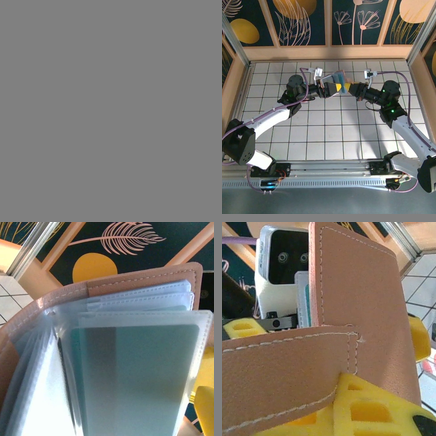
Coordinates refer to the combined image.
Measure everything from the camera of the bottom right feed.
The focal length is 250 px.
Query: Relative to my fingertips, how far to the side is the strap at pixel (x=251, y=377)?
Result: It's 2 cm left.
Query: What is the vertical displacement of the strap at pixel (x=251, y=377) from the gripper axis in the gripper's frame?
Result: Moving 3 cm up aligns it.
